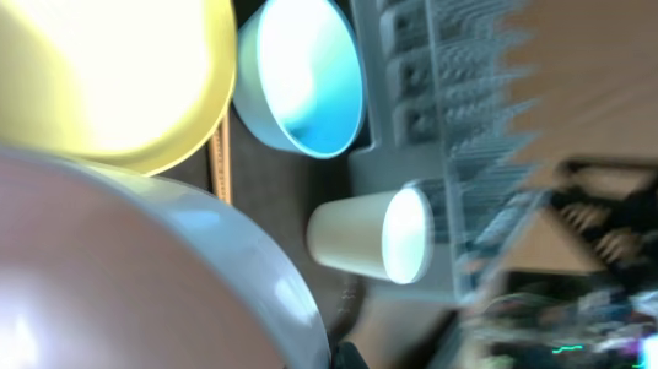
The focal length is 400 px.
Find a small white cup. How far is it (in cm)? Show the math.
Location: (370, 234)
Endpoints: (370, 195), (370, 276)
Apparent size = 276 - 195 = 81 px
True size ≈ 6.4 cm
Distance from the camera = focal length * true size / apparent size = 400 * 6.4 / 81 = 31.6 cm
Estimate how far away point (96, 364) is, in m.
0.13
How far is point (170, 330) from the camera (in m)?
0.13
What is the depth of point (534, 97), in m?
0.77
